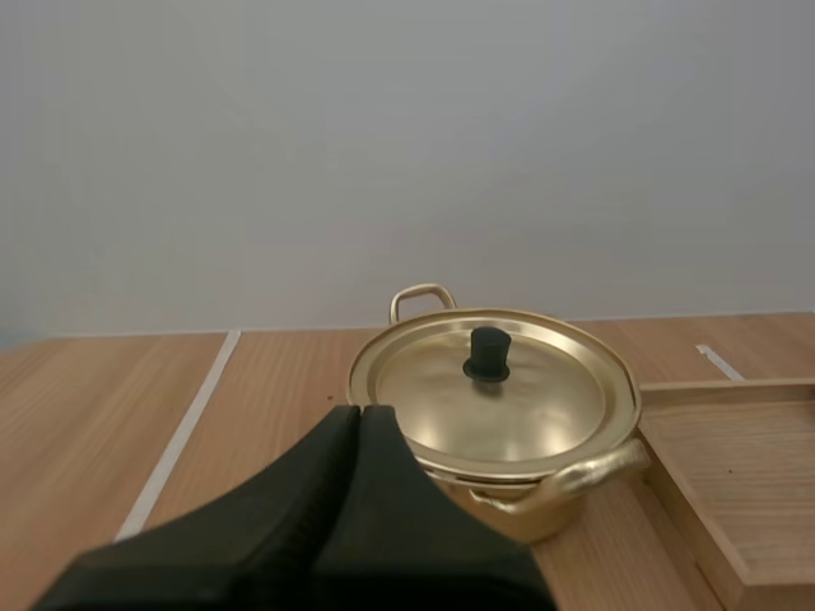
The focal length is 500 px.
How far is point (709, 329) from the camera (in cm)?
50.1
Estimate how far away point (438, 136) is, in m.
0.426
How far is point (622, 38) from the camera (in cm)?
39.8
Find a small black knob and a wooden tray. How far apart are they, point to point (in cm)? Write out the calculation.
Small black knob: pixel (485, 365), depth ≈ 28.5 cm
Wooden tray: pixel (731, 444), depth ≈ 33.4 cm
Gap in the image plane ≈ 18.5 cm
Depth gap = 33.4 - 28.5 = 4.9 cm
Straight-line distance = sqrt(gap in the image plane^2 + depth gap^2) = sqrt(18.5^2 + 4.9^2) = 19.1 cm
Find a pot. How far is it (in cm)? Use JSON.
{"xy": [518, 407], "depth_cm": 26.7}
